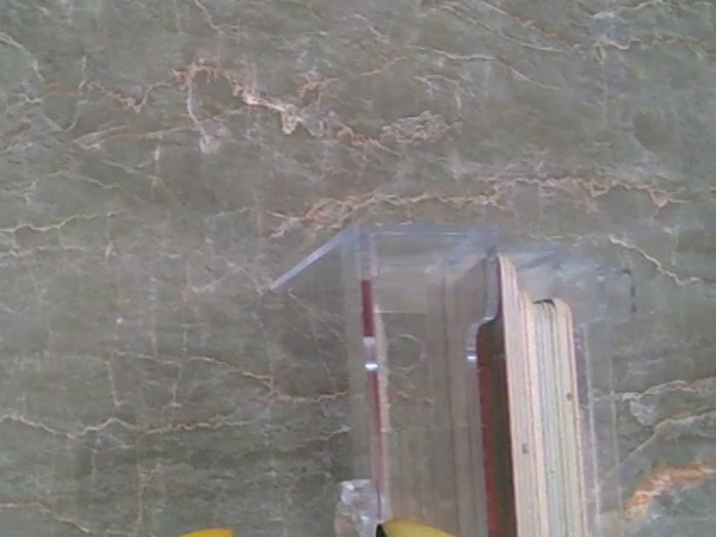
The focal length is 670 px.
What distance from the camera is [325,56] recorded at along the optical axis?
0.21 m

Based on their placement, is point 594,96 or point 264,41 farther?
point 594,96

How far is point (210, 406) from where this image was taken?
18.5cm

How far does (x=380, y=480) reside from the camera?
0.19 metres

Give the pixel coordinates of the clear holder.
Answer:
(441, 395)

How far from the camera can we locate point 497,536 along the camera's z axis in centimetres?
19.5

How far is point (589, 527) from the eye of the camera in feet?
0.69

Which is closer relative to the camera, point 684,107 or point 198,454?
point 198,454

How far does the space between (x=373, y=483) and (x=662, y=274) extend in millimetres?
118

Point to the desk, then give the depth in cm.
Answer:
[17, 240], 17.7 cm

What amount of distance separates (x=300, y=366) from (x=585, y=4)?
0.15 meters

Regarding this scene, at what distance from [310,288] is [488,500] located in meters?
0.08

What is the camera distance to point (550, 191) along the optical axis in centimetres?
22.2

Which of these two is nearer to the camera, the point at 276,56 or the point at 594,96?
the point at 276,56

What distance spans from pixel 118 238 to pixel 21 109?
45 millimetres

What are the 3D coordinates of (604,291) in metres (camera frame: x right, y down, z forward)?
(0.079, 0.008, 0.222)

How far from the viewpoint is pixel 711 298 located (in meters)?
0.23

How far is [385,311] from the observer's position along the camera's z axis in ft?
0.66

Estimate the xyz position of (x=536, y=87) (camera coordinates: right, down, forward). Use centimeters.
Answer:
(5.7, -5.8, 22.5)
